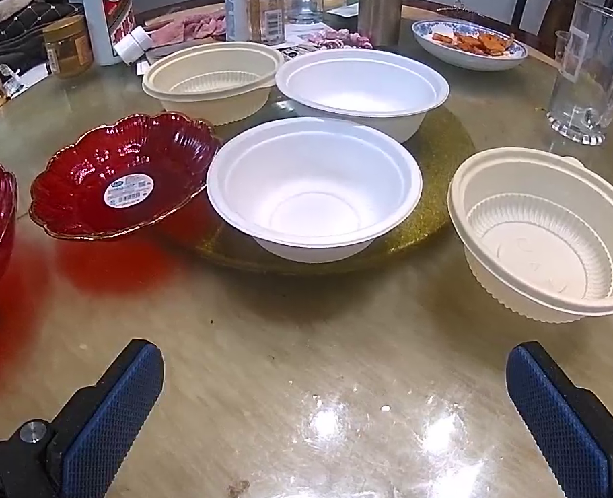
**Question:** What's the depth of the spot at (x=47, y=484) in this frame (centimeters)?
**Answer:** 5.7

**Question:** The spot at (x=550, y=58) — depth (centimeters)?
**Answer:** 63.3

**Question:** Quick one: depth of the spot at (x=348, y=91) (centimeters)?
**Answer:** 39.5

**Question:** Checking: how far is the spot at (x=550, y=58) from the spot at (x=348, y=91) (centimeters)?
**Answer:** 52.9

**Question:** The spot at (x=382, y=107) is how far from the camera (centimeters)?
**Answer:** 38.8

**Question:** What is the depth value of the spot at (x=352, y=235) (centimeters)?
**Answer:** 21.3

